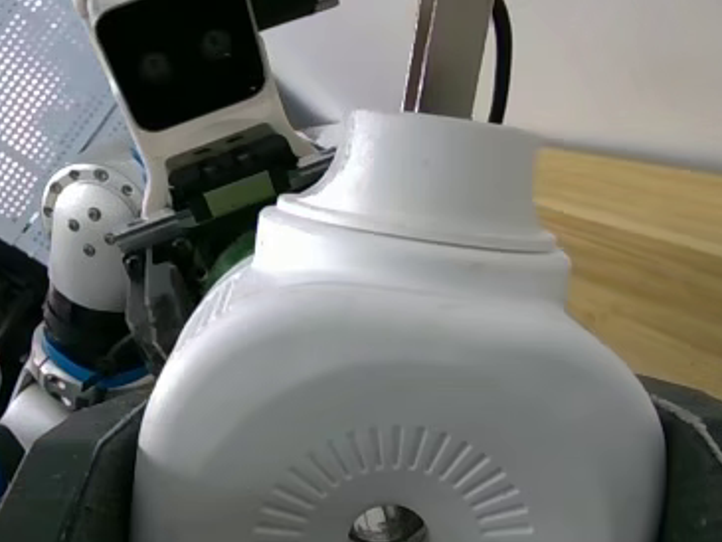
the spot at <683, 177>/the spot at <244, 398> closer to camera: the spot at <244, 398>
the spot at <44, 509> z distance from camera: 3 inches
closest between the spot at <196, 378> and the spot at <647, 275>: the spot at <196, 378>
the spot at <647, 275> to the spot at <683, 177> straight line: 3 inches
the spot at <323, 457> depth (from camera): 3 inches
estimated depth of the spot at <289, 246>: 3 inches
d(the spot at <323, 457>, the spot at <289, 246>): 1 inch
